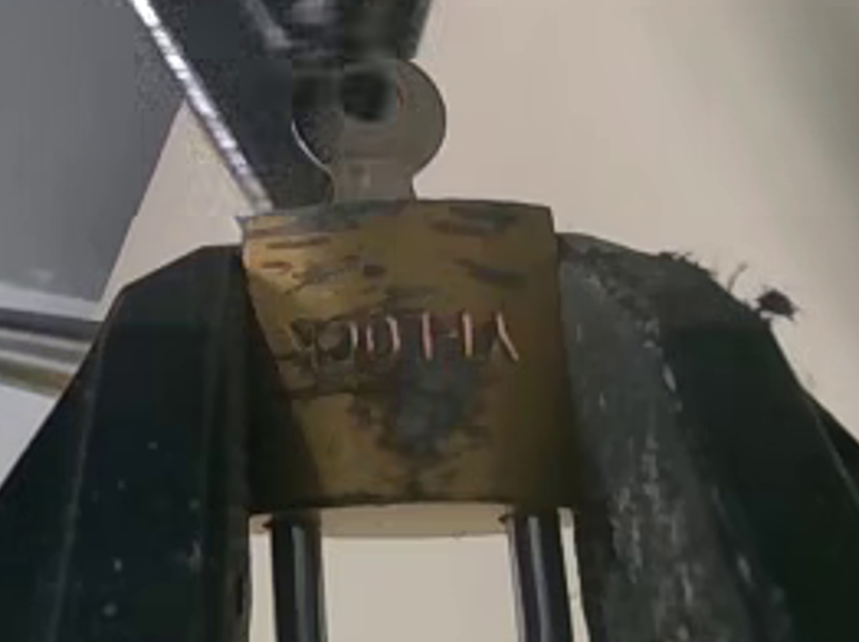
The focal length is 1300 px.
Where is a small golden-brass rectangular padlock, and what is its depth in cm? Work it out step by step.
Location: (411, 312)
Edges: (404, 200), (414, 501)
Span in pixels = √((414 - 404)² + (501 - 200)²) = 301 px
True span ≈ 2.1 cm
Distance from the camera = focal length × true span / span in pixels = 1300 × 2.1 / 301 = 9.1 cm
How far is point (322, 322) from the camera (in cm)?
9.0
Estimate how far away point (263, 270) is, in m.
0.091
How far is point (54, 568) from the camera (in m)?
0.065
